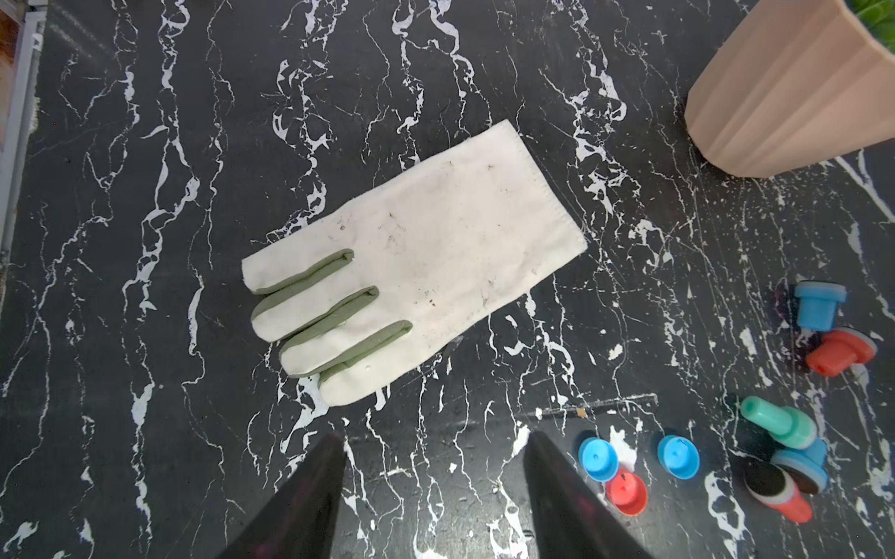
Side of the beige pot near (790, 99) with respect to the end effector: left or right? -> right
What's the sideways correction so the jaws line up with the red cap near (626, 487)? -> right 0.138 m
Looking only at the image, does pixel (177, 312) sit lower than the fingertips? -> no
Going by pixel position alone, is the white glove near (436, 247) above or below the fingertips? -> above
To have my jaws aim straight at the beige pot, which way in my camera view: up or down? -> up
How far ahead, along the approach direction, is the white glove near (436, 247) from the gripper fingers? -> 0.172 m
